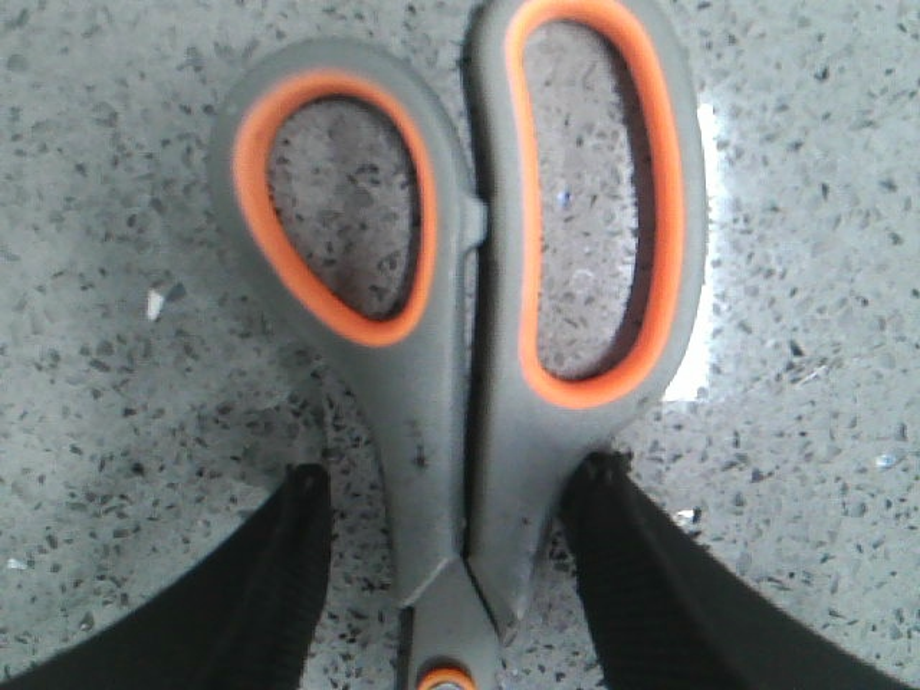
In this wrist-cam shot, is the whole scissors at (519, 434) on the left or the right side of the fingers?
right
